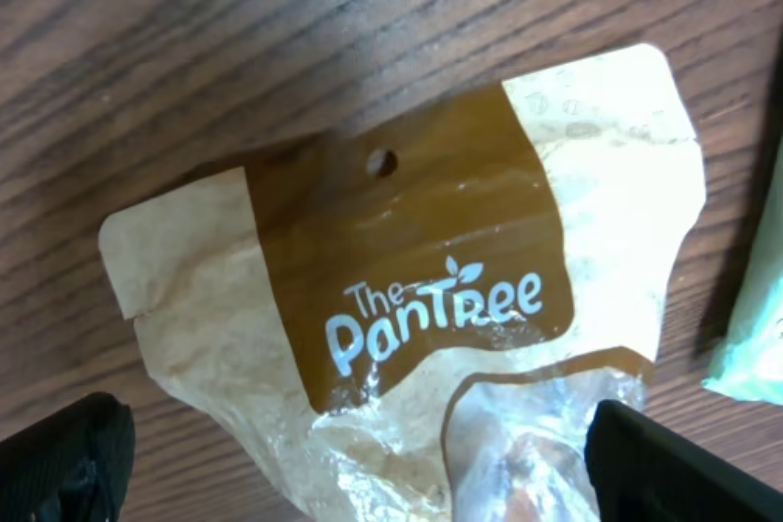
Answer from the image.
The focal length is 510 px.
Give the two-axis move, ignoring depth, that centers the gripper on the pale pouch at 390,289. Measure in cm.
right by 0.9 centimeters; up by 1.1 centimeters
From the camera, how far is the pale pouch at 390,289 (cm)?
approximately 11.7 centimeters
